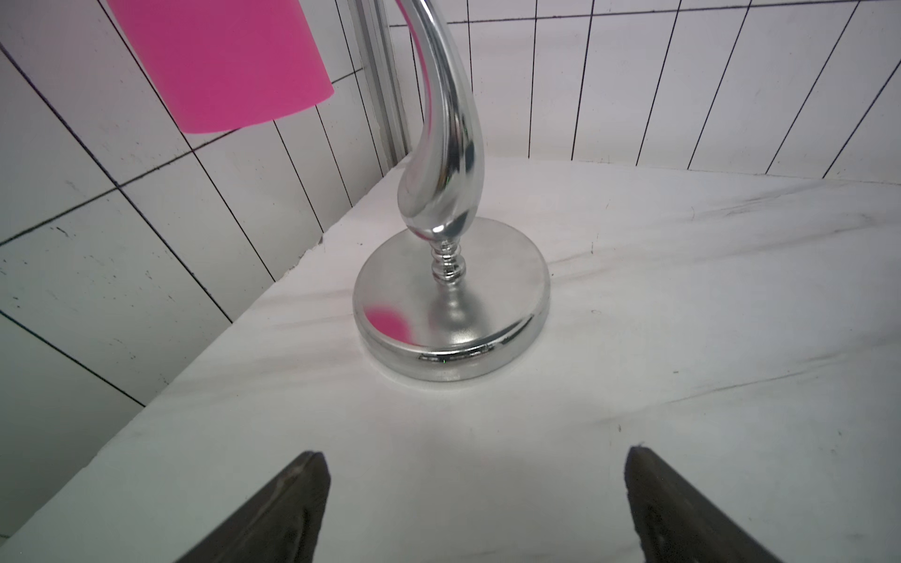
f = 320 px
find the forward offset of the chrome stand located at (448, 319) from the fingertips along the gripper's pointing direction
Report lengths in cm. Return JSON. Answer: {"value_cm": 11.3}
